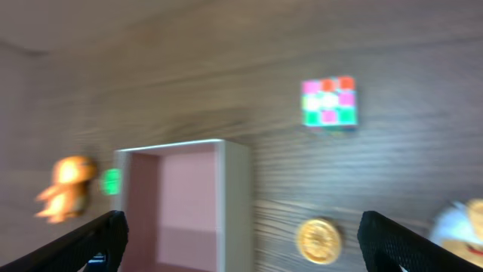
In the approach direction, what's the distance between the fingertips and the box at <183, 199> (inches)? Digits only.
10.5
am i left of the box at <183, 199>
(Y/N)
N.
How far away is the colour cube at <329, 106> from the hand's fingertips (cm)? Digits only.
22.4
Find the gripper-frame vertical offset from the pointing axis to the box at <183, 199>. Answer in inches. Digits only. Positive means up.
-8.1
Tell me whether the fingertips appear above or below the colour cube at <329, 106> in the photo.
Below.
